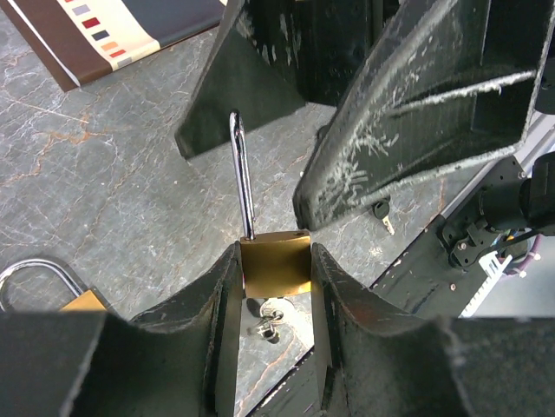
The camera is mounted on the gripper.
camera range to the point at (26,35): 0.294 m
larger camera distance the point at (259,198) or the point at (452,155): the point at (259,198)
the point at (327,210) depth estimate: 0.090 m
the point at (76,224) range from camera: 0.290 m
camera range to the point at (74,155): 0.296 m
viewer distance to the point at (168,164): 0.326 m
